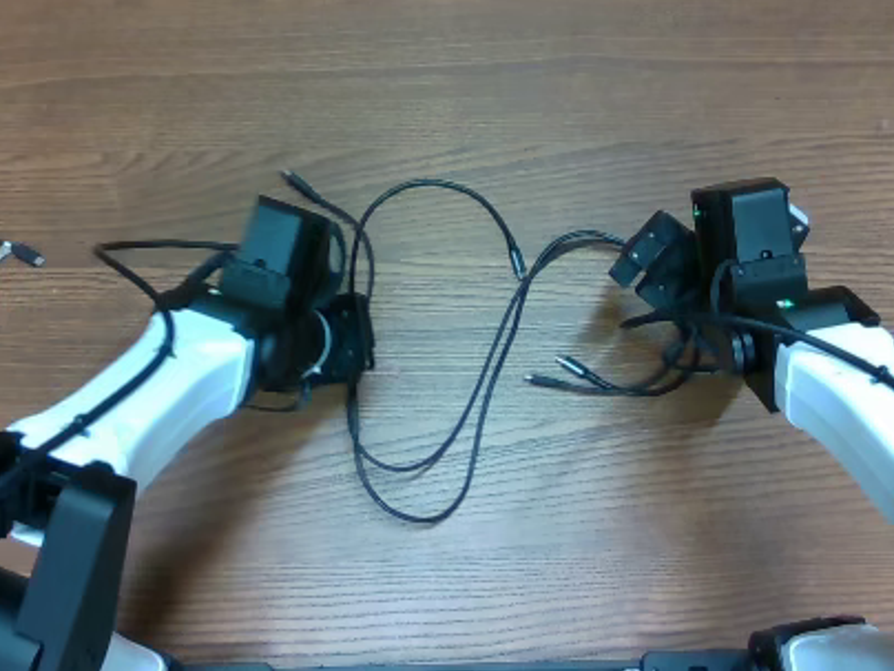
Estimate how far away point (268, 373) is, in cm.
65.6
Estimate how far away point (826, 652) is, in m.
0.626
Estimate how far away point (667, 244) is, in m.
0.814
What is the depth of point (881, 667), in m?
0.551
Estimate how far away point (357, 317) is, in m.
0.804
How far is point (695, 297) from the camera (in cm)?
75.5
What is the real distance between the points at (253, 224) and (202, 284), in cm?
6.4
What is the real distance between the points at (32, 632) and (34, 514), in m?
0.061
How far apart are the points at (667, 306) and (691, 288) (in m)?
0.035
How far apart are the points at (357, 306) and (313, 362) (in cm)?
6.0
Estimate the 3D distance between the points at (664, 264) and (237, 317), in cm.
35.2
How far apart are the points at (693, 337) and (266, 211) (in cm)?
35.5
